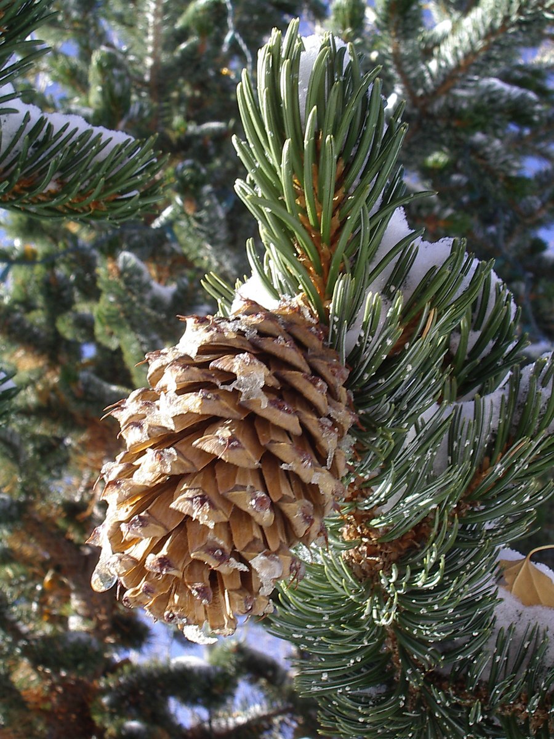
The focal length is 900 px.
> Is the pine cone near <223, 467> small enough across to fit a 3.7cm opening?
No
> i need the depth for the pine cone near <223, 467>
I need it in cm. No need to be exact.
Maybe 21cm.
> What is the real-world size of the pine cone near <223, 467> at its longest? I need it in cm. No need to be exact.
8cm.
